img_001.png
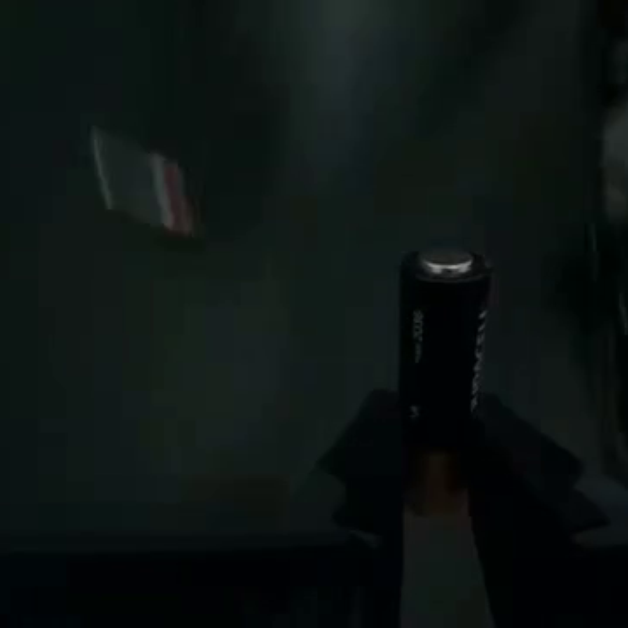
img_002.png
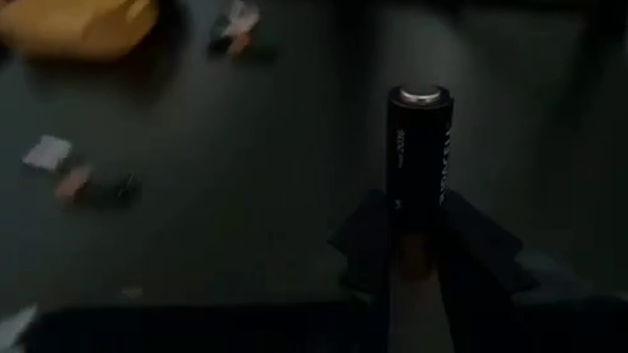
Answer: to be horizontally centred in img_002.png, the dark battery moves left.
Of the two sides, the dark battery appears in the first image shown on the right.
